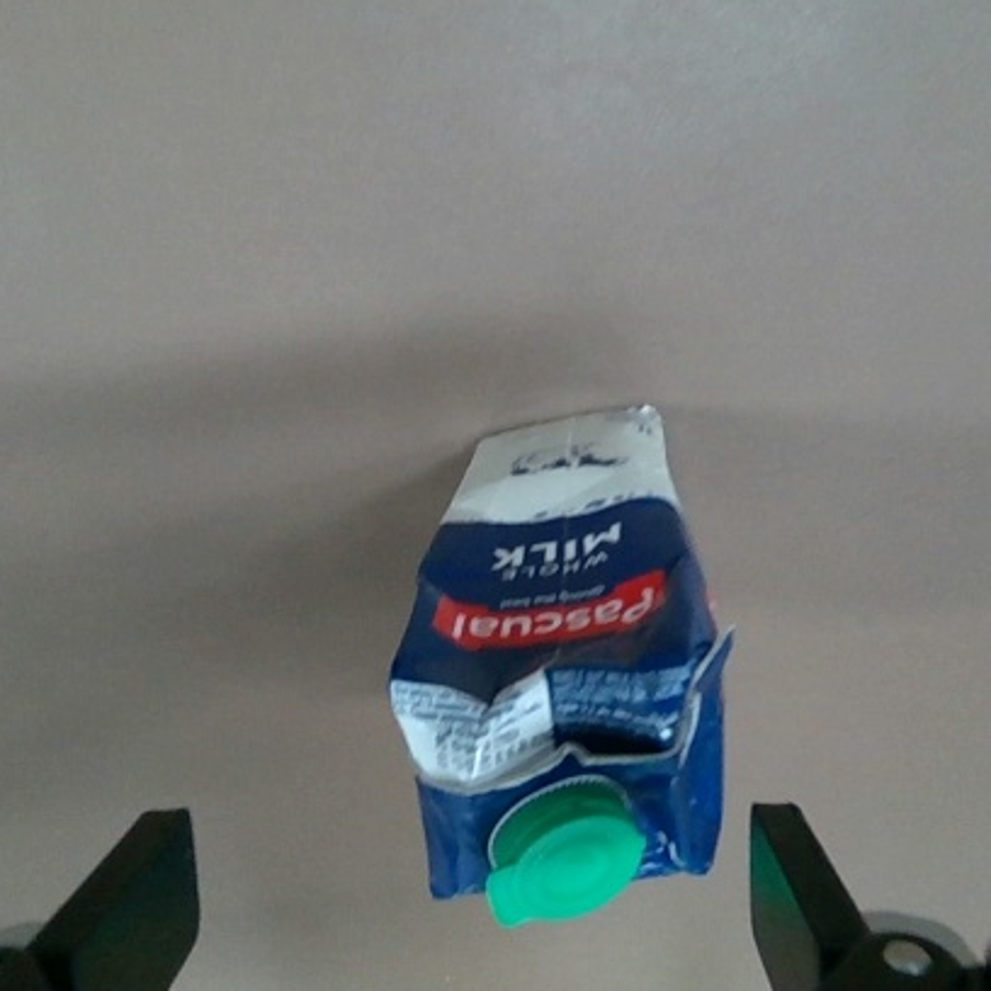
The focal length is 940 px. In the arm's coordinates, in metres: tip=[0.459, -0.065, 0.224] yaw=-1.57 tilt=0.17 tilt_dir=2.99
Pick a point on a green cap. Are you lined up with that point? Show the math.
Green cap: pixel (569, 846)
Going straight down, the gripper lands at: (482, 747)
Gap right in the image ≈ 0.018 m
Gap up in the image ≈ -0.024 m
Image right, in the arm's axes = (cos(yaw), sin(yaw)) = (cos(-1.57), sin(-1.57)) = (0.001, -1.000)
Image up, in the arm's axes = (-sin(yaw), cos(yaw)) = (1.000, 0.001)
Move = gap right * image right + gap up * image up = 0.018 * (0.001, -1.000) + (-0.024) * (1.000, 0.001) = (-0.024, -0.018) m
Goal = tip + move = (0.459, -0.065) + (-0.024, -0.018) = (0.435, -0.083) m
Length of the move = sqrt((-0.024)^2 + (-0.018)^2) = 0.030 m
Lined up (within 0.02 m)? 0.030 >= 0.02, so no
